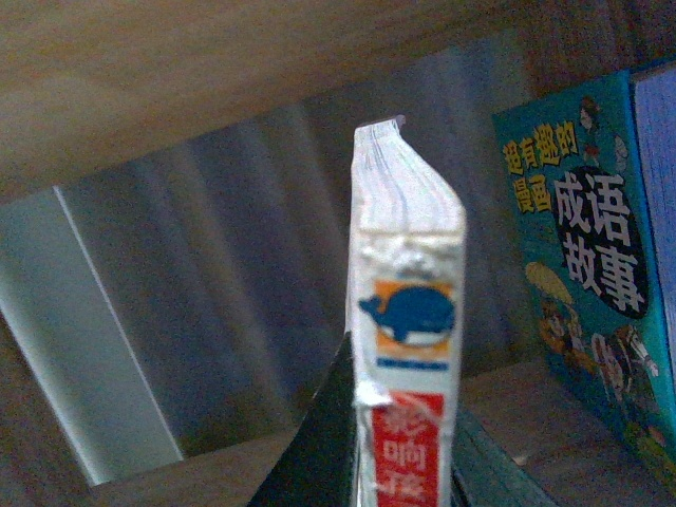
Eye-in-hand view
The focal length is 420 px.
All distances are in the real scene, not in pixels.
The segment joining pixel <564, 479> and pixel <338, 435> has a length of 30.1 centimetres.
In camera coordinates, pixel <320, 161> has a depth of 49.5 centimetres.
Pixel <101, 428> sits 54.6 centimetres from the camera.
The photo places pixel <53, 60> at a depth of 17.2 centimetres.
